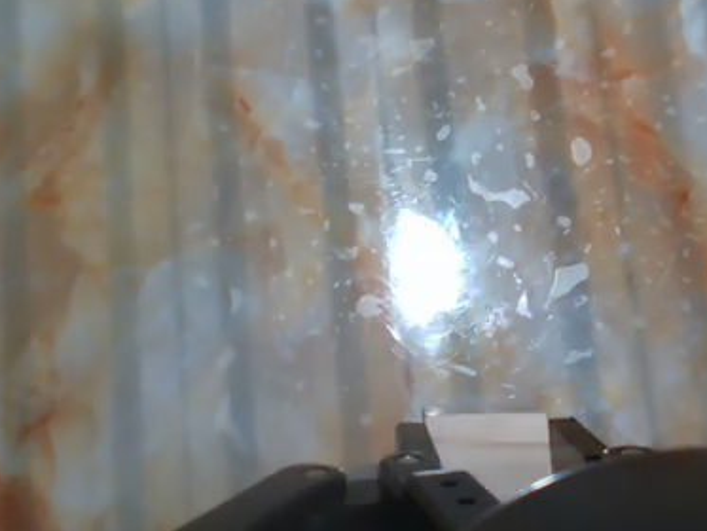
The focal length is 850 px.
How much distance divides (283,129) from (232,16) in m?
0.056

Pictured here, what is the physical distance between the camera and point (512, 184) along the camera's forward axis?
34.7 cm

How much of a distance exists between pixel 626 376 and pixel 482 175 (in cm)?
9.7

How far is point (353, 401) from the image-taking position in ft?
1.113

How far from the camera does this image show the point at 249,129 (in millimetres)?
357

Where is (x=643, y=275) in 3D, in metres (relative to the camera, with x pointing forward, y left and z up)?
(0.339, -0.114, -0.004)

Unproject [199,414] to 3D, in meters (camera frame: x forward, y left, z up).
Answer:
(0.342, 0.061, -0.059)

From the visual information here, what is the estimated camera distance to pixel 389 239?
347 mm

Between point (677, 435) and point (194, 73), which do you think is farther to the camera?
point (194, 73)

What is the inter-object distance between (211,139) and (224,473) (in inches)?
5.35

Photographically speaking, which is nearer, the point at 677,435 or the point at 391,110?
the point at 677,435

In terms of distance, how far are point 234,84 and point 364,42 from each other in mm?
58

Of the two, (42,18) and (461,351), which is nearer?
(461,351)

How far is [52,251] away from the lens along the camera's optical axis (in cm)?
35.5

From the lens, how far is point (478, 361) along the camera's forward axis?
33.9 centimetres

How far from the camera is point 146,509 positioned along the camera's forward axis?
338 millimetres

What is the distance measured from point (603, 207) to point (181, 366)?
18.1cm

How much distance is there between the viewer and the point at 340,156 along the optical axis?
0.353m

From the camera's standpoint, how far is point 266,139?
35.6cm

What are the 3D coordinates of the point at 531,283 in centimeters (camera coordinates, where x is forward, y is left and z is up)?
(34.1, -7.1, -0.7)

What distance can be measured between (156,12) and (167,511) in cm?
20.8
